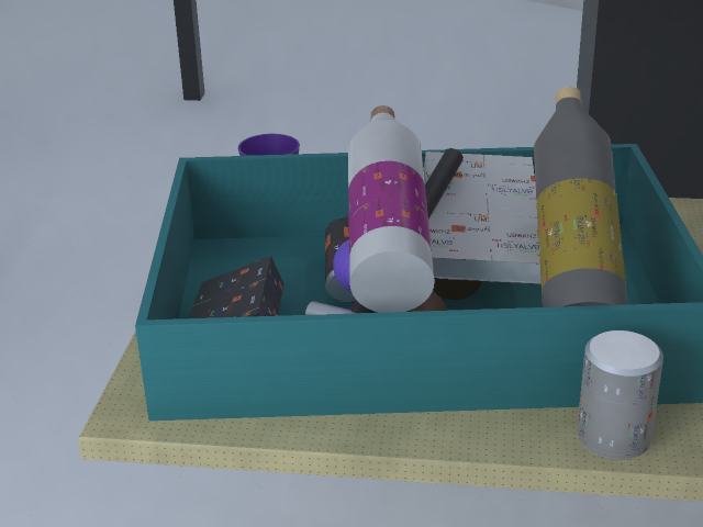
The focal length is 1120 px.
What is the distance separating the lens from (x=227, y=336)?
1127mm

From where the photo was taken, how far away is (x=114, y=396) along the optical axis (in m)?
1.216

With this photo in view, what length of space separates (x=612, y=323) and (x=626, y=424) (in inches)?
4.23

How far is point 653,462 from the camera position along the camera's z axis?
1102 millimetres

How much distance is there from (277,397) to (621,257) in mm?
390

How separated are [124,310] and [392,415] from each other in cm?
143.2

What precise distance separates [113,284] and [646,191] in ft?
4.983

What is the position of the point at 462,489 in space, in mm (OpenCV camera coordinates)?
(196, 396, 1962)

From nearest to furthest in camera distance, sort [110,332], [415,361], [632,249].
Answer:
[415,361]
[632,249]
[110,332]

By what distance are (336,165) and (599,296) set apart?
459 millimetres

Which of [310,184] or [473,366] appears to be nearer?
[473,366]

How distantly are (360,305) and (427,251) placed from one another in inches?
4.09

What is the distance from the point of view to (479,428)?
1154 mm

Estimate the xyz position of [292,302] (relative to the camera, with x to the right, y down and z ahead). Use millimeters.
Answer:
(-72, 48, 1369)

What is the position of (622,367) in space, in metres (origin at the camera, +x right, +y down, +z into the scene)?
(0.255, 0.098, 1.055)

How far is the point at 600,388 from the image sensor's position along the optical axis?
3.513 ft

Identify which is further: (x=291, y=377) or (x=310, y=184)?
(x=310, y=184)

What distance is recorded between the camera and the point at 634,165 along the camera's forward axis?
1444 millimetres

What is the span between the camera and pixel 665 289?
1324 mm

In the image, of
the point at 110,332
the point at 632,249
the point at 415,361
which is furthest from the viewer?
the point at 110,332

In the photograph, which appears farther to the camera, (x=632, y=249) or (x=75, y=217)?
(x=75, y=217)

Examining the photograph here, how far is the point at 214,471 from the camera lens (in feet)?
6.621

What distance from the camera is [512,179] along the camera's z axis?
4.555 feet
